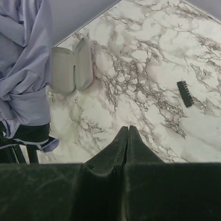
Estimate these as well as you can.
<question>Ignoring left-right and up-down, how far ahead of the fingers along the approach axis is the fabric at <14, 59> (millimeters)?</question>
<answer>Estimated 34mm.</answer>
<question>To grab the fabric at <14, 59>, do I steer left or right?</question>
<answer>Left.</answer>
